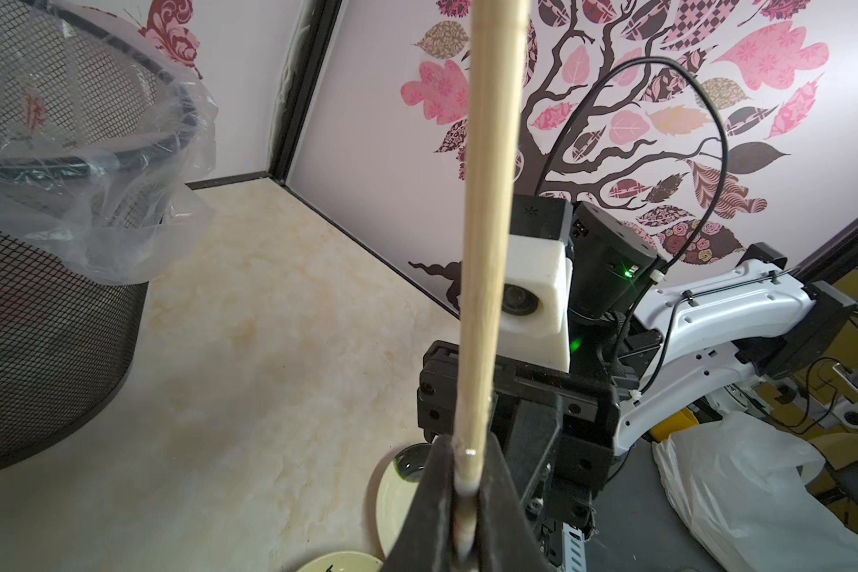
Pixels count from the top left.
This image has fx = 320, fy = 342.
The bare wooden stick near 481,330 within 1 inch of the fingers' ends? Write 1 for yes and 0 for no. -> 0
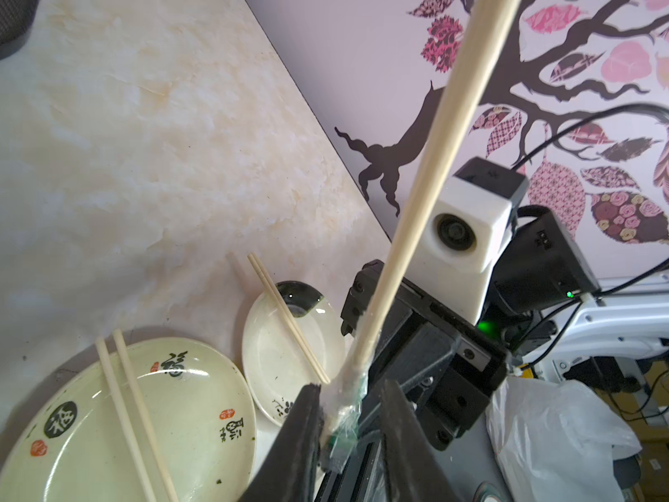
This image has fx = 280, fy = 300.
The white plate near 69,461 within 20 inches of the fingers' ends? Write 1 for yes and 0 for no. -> 1
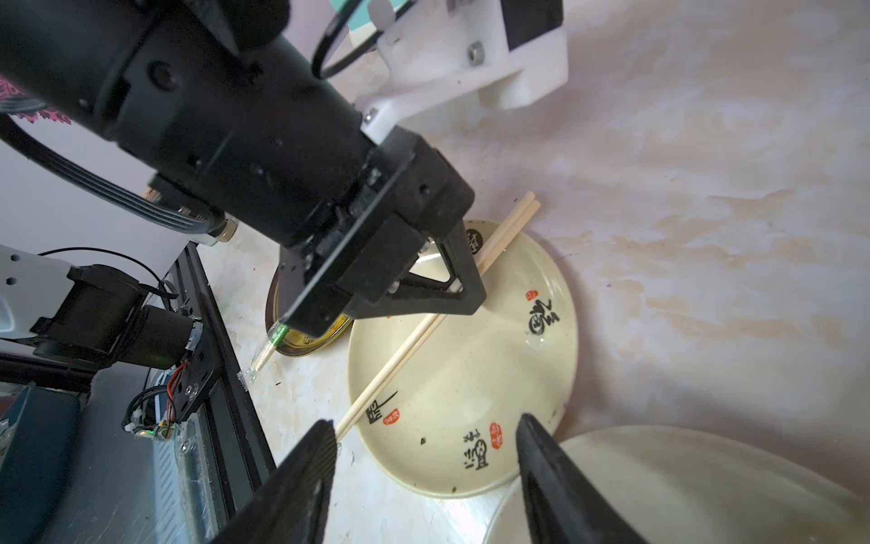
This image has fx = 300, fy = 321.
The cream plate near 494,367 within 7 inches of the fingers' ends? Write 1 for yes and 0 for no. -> 1
